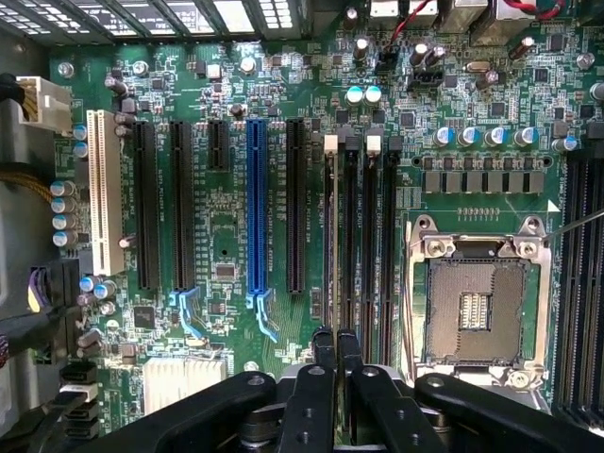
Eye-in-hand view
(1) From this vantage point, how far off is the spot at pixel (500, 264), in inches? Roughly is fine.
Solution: 8 in
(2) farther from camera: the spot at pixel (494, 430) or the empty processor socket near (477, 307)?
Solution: the empty processor socket near (477, 307)
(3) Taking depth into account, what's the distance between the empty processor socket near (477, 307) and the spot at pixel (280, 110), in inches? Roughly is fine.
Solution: 6 in
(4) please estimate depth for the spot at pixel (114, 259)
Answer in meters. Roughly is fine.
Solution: 0.20 m
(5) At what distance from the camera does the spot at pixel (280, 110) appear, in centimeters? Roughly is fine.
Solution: 20 cm
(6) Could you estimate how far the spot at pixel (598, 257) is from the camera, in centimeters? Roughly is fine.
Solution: 19 cm
